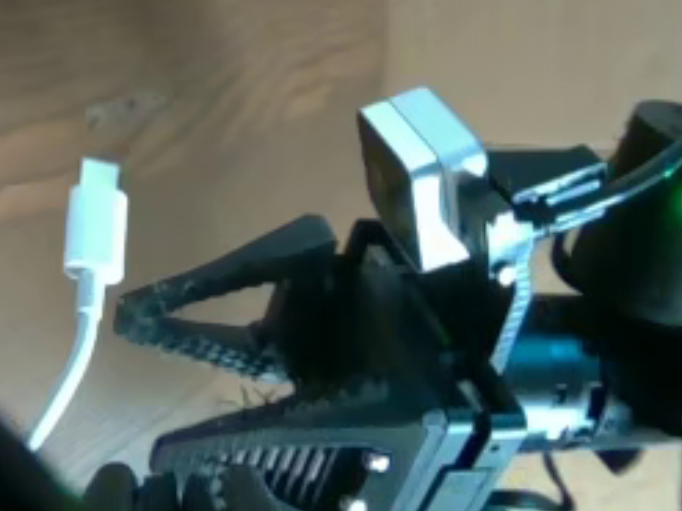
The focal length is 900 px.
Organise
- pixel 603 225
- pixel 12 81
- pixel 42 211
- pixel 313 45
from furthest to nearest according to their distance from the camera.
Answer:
pixel 313 45
pixel 42 211
pixel 12 81
pixel 603 225

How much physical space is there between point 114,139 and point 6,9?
0.377ft

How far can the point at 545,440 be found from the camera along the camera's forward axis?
12.88 inches

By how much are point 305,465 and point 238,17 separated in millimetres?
423

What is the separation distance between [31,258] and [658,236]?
28.2 cm

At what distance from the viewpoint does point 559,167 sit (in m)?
0.27

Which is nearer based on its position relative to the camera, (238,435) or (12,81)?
(238,435)

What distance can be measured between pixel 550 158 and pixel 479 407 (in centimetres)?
7.5

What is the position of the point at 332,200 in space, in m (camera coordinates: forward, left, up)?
(0.855, 0.011, 0.053)

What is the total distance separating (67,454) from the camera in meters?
0.48

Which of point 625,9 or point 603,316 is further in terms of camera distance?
point 625,9

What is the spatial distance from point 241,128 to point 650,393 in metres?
0.38

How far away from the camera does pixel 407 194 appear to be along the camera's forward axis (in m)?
0.26

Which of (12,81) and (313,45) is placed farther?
(313,45)

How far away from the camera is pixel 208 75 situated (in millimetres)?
588

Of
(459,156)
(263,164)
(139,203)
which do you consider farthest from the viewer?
(263,164)

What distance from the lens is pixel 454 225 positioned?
0.27 metres

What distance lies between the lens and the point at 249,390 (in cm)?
70.7

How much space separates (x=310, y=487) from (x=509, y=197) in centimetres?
10.4

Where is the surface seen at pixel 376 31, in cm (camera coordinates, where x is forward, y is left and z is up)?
(92.5, -3.4, 22.9)

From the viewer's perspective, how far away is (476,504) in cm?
29.6

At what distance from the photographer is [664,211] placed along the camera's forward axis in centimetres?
30.8

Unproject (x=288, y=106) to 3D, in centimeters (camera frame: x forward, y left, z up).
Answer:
(72.6, 4.4, 12.1)
